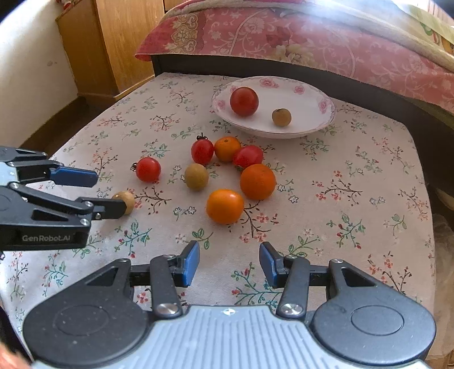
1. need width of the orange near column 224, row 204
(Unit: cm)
3.2
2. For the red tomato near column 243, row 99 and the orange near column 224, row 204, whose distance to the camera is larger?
red tomato
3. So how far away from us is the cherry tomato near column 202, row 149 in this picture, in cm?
23.2
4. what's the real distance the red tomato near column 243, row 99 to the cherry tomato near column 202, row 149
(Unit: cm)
10.2
